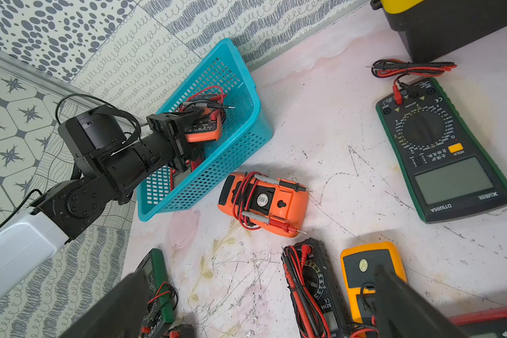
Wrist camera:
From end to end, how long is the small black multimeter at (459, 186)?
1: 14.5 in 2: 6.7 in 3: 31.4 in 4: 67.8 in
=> 2: 6.7 in
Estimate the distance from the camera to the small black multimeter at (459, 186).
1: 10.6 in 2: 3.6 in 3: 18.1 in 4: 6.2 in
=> 1: 10.6 in
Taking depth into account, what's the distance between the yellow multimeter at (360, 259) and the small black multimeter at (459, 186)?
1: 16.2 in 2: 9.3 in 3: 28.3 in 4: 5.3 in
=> 4: 5.3 in
